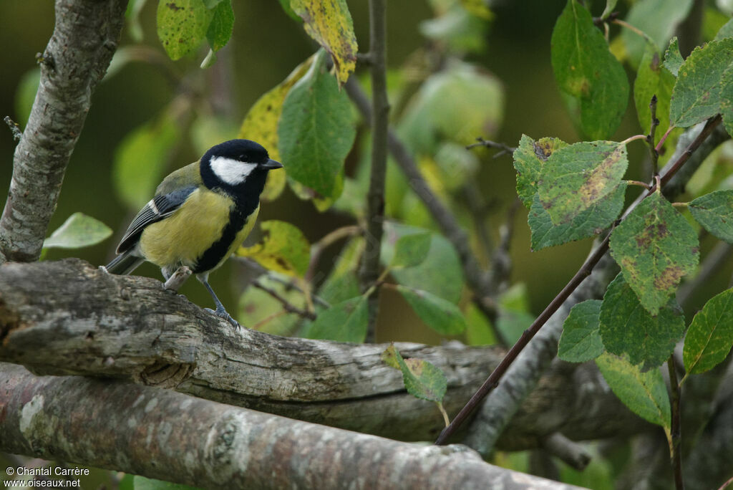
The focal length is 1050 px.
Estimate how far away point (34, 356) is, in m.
0.39
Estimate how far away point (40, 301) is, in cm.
38.3
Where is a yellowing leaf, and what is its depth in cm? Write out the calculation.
Pixel: (268, 125)
Endpoints: (260, 197), (298, 65)
Size in pixels = √((298 − 260)² + (197 − 65)²) = 137 px
True size ≈ 7.1 cm
Distance = focal length × true size ÷ size in pixels = 1050 × 7.1 ÷ 137 = 54.4 cm
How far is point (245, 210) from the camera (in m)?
0.59
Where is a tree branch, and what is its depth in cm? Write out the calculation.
Pixel: (434, 209)
Endpoints: (351, 77), (494, 316)
Size in pixels = √((494 − 351)² + (316 − 77)²) = 279 px
True size ≈ 18.0 cm
Distance = focal length × true size ÷ size in pixels = 1050 × 18.0 ÷ 279 = 67.7 cm
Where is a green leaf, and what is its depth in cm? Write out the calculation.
Pixel: (316, 130)
Endpoints: (316, 190), (318, 51)
Size in pixels = √((318 − 316)² + (190 − 51)²) = 139 px
True size ≈ 6.7 cm
Distance = focal length × true size ÷ size in pixels = 1050 × 6.7 ÷ 139 = 50.6 cm
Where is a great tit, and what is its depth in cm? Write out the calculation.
Pixel: (199, 214)
Endpoints: (112, 273), (265, 150)
Size in pixels = √((265 − 112)² + (273 − 150)²) = 196 px
True size ≈ 11.0 cm
Distance = focal length × true size ÷ size in pixels = 1050 × 11.0 ÷ 196 = 58.9 cm
